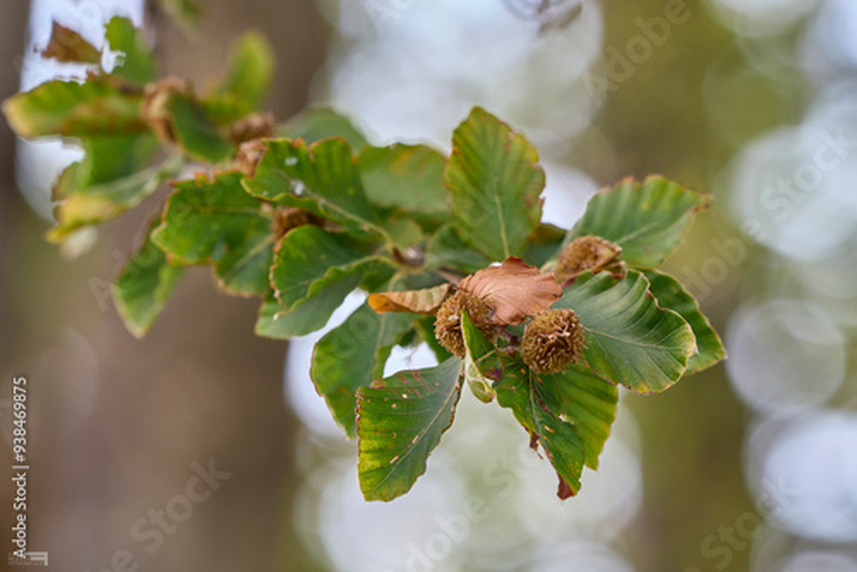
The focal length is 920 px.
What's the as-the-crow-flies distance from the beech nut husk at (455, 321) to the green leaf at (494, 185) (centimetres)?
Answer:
8.6 centimetres
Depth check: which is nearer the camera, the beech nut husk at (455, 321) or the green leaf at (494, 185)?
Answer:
the beech nut husk
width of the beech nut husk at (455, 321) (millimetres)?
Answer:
19 millimetres
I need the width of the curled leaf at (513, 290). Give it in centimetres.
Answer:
2.1 centimetres
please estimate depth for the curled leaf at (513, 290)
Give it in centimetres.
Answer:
28.4 centimetres
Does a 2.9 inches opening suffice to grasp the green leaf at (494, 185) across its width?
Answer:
yes
